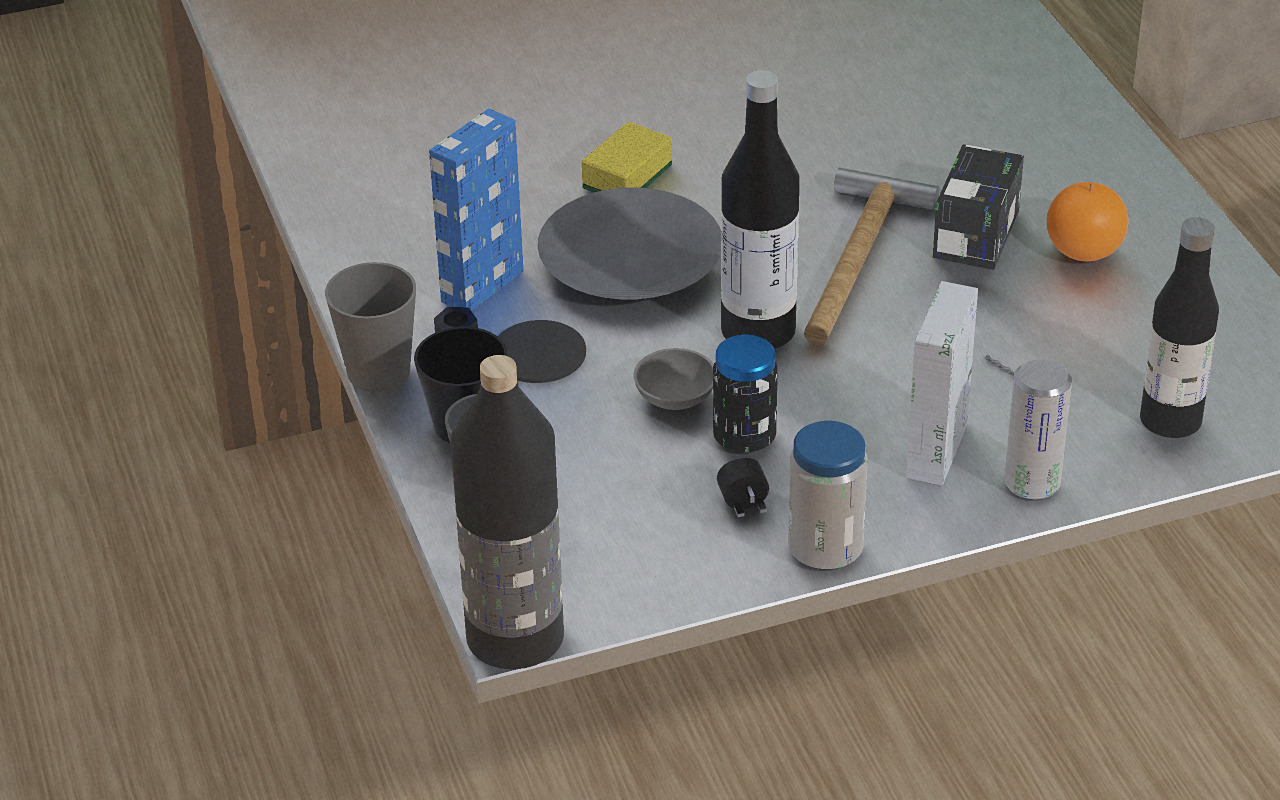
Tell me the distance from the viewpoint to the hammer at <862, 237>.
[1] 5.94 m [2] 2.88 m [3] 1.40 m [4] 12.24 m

2

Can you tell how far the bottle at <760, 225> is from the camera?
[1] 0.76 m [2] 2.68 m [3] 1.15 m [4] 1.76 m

2

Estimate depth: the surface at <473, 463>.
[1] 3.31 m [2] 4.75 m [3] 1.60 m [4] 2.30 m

4

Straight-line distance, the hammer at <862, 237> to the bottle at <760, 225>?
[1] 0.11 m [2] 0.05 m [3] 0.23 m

3

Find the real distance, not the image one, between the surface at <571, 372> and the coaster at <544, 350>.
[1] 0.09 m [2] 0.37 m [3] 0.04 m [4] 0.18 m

3

